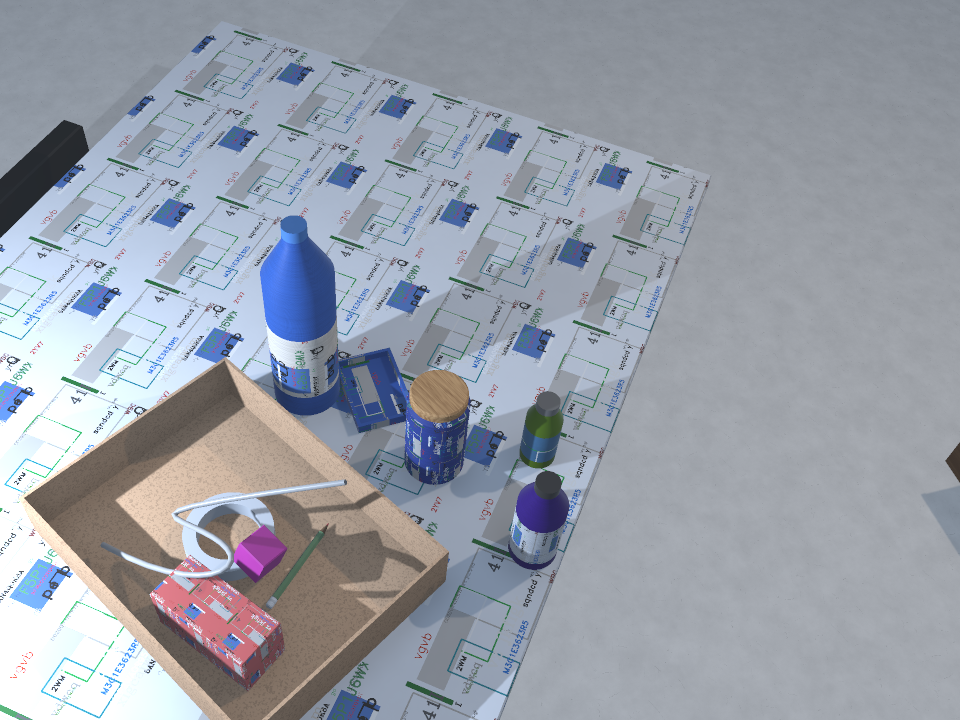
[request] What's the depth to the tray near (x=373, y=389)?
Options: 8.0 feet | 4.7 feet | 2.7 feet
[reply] 4.7 feet
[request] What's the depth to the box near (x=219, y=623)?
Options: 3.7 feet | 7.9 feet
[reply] 3.7 feet
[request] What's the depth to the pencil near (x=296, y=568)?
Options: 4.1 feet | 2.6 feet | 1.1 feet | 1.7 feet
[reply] 4.1 feet
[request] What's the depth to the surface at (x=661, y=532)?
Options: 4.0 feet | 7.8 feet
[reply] 7.8 feet
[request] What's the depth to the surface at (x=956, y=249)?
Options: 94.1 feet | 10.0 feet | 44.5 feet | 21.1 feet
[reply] 10.0 feet
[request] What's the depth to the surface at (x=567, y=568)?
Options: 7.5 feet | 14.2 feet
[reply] 7.5 feet
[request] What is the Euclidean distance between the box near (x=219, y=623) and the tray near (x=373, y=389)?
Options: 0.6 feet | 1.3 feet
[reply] 1.3 feet
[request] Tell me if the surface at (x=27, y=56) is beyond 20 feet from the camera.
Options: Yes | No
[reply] No
